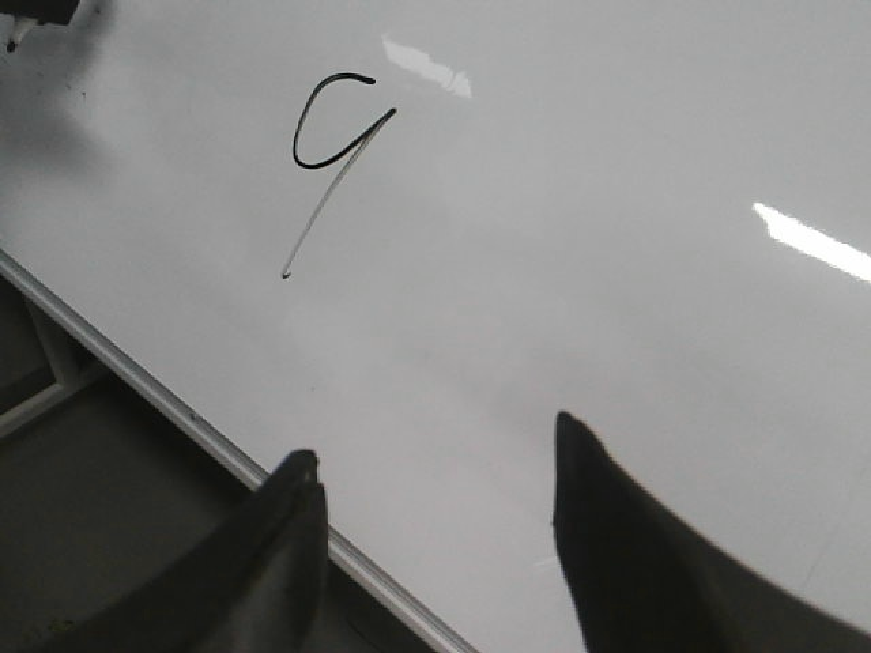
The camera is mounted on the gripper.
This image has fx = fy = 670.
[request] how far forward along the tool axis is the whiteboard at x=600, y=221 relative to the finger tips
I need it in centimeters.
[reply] Something like 24.2 centimeters.
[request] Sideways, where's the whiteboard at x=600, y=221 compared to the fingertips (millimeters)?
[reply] 82 millimeters right to line up with the whiteboard at x=600, y=221.
